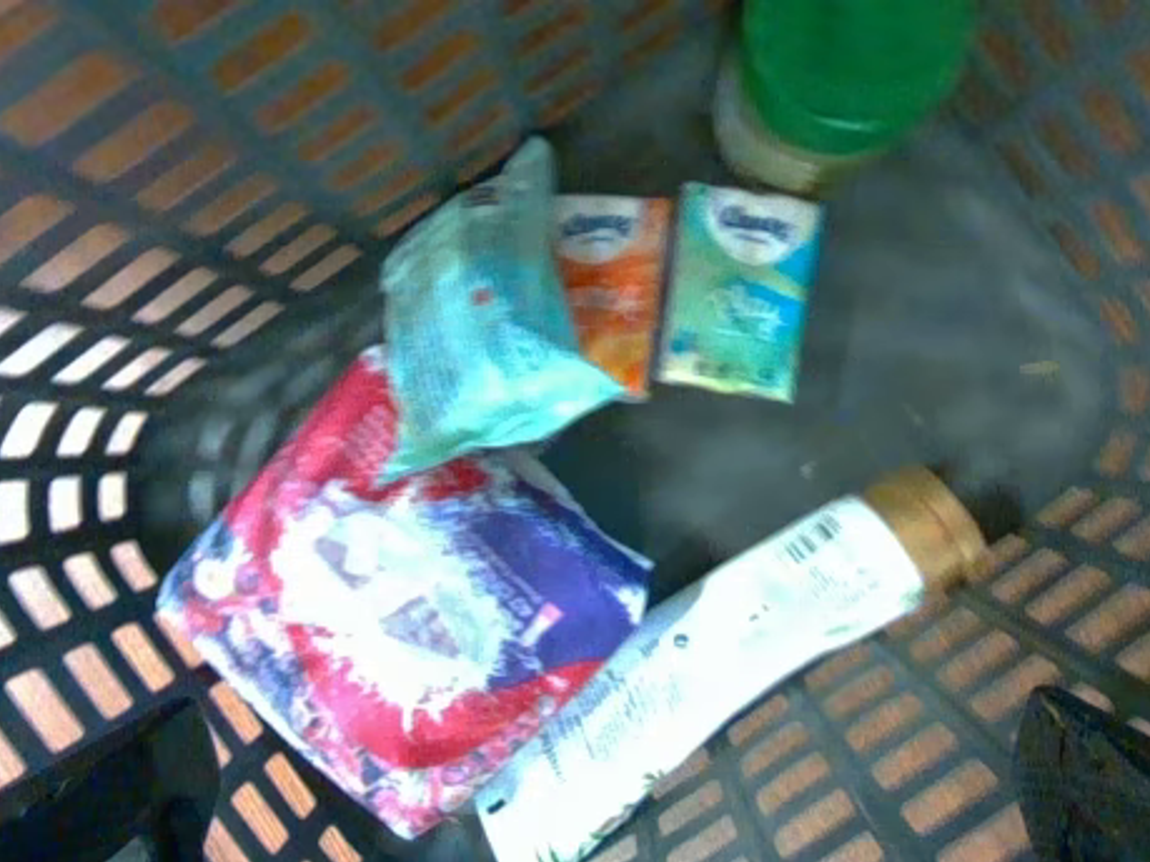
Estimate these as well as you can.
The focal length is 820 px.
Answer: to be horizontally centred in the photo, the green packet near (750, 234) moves left.
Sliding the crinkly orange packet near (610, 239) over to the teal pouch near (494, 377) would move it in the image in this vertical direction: down.
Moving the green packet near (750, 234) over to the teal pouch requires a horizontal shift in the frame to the left.
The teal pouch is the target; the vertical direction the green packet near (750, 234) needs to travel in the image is down.
